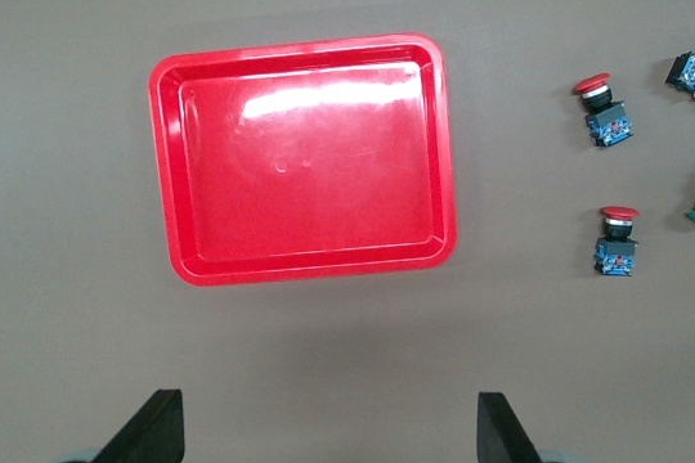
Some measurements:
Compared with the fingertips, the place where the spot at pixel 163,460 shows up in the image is lower.
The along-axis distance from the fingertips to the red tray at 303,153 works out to 0.43 meters.
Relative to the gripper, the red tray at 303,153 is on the left.
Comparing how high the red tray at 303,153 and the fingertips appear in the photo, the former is higher.
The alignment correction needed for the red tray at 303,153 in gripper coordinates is 0.06 meters left and 0.10 meters up.
